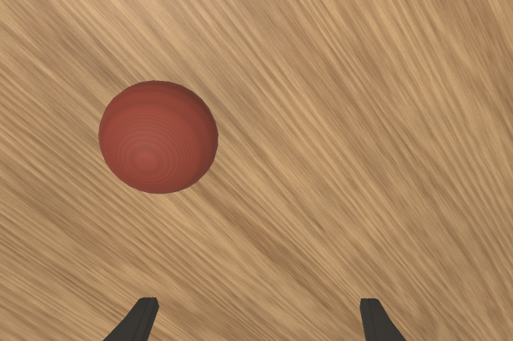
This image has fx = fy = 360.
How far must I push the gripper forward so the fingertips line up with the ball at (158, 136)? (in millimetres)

27 mm

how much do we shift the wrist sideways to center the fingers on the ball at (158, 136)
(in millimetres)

left by 31 mm

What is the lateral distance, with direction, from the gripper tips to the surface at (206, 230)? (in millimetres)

left by 30 mm

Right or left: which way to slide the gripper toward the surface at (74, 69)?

left

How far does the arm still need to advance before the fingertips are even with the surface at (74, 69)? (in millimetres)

63 mm

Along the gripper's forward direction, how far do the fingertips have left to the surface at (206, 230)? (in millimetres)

57 mm

